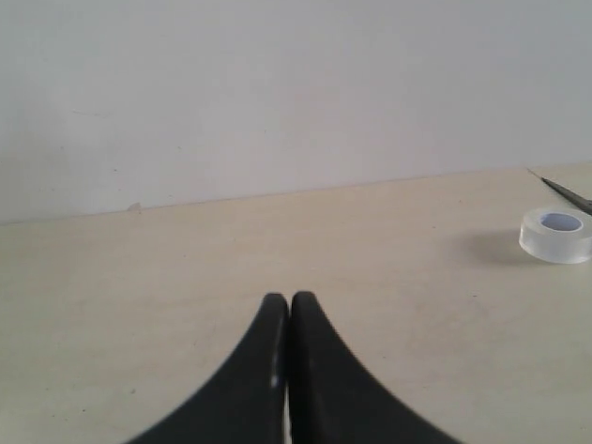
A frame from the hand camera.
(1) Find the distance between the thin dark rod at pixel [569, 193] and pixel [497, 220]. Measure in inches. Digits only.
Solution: 4.6
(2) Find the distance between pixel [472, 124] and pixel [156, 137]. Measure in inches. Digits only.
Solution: 17.2
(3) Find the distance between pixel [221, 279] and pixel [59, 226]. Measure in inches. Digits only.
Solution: 12.1
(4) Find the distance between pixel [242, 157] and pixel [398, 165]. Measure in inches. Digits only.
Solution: 8.9
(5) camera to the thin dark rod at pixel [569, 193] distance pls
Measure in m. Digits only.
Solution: 0.589
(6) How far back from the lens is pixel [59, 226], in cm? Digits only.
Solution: 66.1
